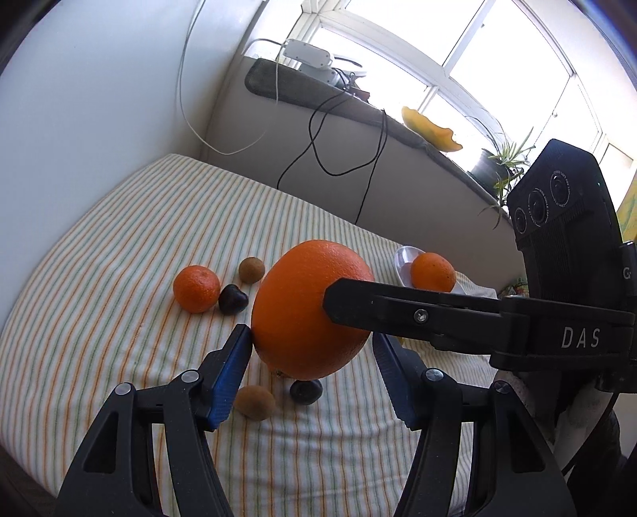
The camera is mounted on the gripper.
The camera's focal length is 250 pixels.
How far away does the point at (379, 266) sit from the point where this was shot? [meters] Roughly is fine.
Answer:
~0.35m
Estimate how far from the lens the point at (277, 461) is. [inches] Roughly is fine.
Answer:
~5in
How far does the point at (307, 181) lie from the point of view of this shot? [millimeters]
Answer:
~552mm
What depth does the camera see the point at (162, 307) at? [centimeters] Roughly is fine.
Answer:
~17cm
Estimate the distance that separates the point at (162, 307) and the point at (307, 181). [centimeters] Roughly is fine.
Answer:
~46cm
